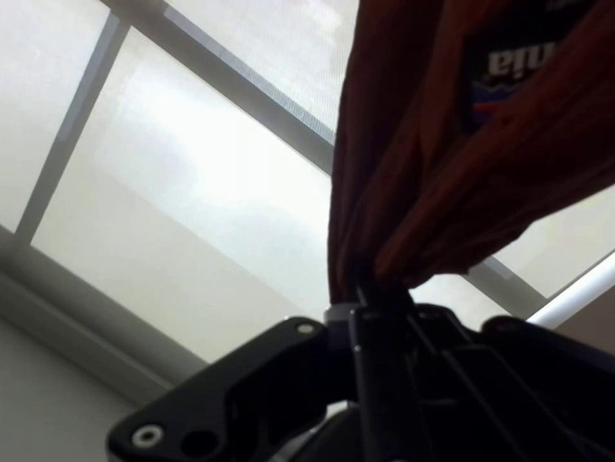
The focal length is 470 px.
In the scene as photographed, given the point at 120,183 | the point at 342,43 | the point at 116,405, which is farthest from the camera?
the point at 116,405

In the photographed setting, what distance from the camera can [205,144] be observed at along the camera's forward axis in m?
1.02

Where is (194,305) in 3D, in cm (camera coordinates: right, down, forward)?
(-29.5, 19.5, 121.5)

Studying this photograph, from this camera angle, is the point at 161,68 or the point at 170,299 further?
the point at 170,299

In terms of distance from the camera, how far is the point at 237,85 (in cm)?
96.3

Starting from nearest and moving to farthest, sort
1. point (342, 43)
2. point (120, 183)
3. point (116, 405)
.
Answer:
point (342, 43), point (120, 183), point (116, 405)

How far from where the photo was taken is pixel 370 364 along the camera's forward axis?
3.89 inches

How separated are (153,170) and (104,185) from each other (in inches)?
5.31

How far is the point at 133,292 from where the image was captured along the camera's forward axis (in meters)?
1.22

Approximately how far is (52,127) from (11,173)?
17.5 centimetres

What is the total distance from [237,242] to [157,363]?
470mm

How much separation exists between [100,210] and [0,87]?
33.8 cm

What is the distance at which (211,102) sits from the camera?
0.99 m

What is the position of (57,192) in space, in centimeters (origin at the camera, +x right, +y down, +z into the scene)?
(-60.4, -9.4, 111.7)

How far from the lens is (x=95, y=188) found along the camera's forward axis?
1.10 meters

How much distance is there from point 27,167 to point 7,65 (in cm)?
22.9

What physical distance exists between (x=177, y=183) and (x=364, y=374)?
3.381 ft

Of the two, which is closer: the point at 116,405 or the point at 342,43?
the point at 342,43

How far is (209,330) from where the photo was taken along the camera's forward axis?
1.25 metres

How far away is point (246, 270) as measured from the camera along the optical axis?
1.15m

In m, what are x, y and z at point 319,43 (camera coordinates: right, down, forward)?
(0.023, -0.363, 0.914)

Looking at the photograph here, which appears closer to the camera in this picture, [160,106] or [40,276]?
[160,106]

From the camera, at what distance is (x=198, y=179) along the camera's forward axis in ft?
3.48
